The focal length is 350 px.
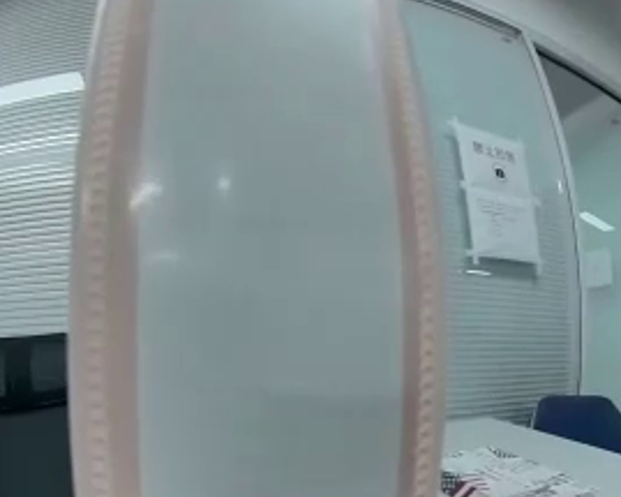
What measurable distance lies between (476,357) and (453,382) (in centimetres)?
12.1

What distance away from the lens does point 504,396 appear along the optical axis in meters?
1.062

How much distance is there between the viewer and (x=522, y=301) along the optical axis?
117.7 cm

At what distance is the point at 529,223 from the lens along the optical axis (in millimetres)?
1258

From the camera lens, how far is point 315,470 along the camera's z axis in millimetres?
52

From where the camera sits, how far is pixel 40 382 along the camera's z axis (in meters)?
0.563

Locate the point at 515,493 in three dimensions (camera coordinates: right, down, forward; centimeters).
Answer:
(29.9, 29.7, 37.5)

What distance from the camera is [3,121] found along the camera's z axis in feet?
2.800

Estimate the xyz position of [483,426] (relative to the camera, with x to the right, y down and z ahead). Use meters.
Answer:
(0.515, 0.460, 0.881)

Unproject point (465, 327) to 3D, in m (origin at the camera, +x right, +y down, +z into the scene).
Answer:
(0.489, 0.219, 1.074)

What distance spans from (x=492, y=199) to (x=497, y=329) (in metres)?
0.429

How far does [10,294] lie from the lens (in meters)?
0.724

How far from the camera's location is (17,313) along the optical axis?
716mm

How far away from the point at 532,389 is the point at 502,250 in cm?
48.6

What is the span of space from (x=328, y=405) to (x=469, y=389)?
1.161 metres

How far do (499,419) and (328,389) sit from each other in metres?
1.274

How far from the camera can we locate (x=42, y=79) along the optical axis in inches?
36.37
